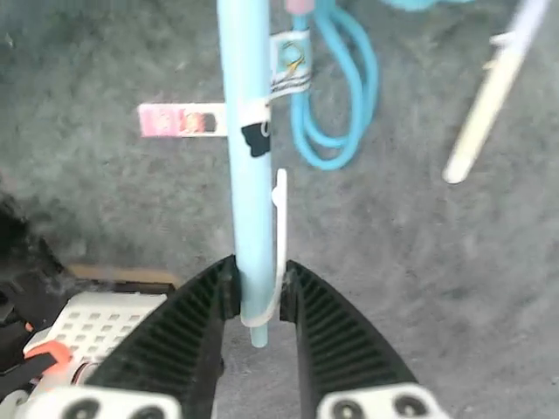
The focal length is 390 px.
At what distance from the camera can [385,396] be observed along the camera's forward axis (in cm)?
7.5

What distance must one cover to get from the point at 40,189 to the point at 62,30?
0.273 ft

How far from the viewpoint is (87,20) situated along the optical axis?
0.618ft

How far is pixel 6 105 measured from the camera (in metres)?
0.198

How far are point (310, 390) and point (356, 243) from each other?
160 millimetres

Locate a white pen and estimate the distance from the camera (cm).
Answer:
(489, 97), 20.9 cm

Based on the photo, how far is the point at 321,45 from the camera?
200mm

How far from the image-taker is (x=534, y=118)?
0.222 m

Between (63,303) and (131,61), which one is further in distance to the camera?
(63,303)

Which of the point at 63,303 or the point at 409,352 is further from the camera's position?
the point at 409,352

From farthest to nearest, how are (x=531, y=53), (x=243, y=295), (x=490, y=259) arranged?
(x=490, y=259) > (x=531, y=53) > (x=243, y=295)

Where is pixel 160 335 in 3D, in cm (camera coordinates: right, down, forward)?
(-3.0, 3.0, 9.3)

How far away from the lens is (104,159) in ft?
0.691

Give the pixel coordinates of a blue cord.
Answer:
(357, 106)

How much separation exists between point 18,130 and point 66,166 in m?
0.028

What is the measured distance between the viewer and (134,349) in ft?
0.289

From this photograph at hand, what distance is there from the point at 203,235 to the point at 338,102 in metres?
0.106

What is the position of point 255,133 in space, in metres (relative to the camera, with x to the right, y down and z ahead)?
(-0.009, -0.020, 0.104)

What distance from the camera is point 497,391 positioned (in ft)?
0.934

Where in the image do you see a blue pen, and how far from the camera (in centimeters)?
(245,130), 10.3 centimeters
